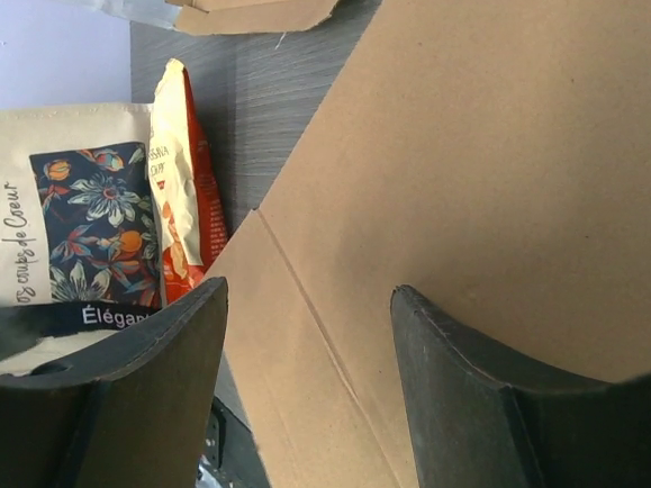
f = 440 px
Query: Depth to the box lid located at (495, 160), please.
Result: 136mm.
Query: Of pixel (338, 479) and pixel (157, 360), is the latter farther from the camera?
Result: Nope.
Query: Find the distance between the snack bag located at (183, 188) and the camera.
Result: 400mm.
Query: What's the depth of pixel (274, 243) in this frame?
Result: 210mm.
